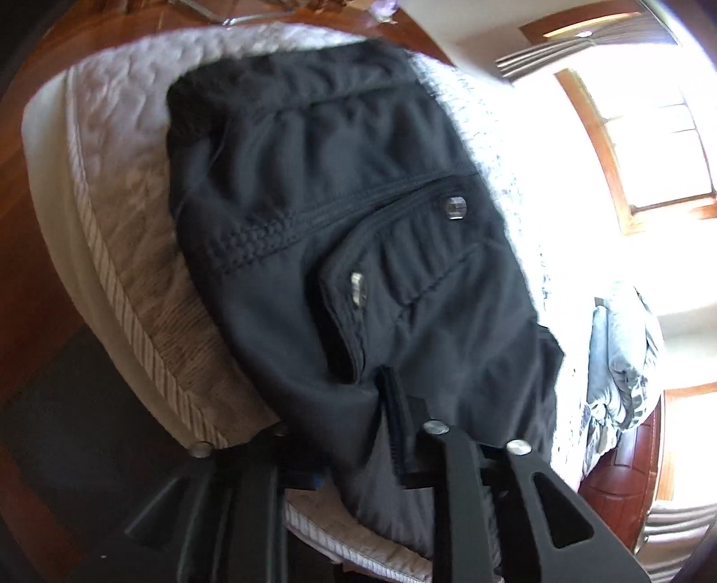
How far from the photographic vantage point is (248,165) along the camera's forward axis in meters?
0.084

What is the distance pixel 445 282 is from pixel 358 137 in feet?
0.288

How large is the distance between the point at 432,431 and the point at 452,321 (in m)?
0.090

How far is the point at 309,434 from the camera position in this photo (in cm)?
8.0

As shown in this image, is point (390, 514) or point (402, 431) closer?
point (402, 431)

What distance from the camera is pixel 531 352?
20.4 cm

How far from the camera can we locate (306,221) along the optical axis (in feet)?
0.305

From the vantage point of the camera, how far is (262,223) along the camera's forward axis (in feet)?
0.271

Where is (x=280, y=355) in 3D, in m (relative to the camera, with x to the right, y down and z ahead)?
(-0.024, 0.016, 0.083)

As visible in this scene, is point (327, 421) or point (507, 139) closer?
point (327, 421)

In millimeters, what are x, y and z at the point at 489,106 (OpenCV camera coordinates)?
(342, -511, 517)

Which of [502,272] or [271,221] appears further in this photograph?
[502,272]

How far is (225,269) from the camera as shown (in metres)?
0.076

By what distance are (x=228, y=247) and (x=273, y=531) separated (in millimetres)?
76

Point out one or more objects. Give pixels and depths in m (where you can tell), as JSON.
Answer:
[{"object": "black pants", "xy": [340, 210], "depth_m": 0.103}, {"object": "quilted mattress", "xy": [120, 148]}]

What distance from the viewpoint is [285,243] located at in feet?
0.285

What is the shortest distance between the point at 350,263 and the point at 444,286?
6.7 centimetres

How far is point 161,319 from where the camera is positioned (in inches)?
3.81
